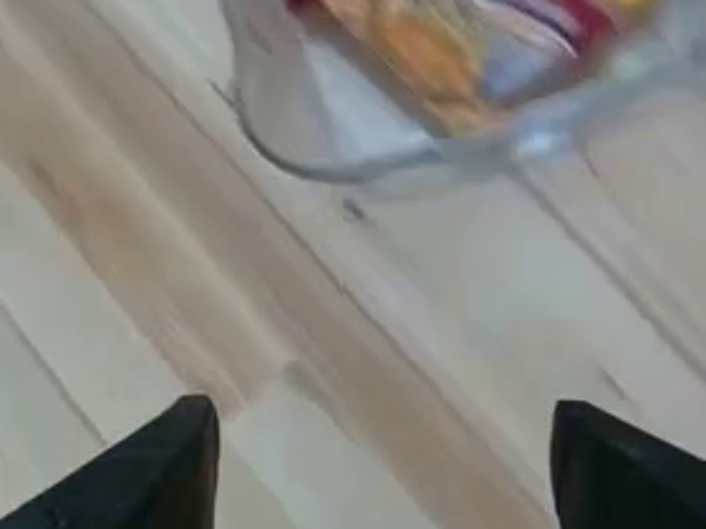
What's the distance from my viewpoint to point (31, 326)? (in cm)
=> 35.6
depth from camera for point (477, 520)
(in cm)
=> 31.2
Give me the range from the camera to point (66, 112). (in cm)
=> 36.3
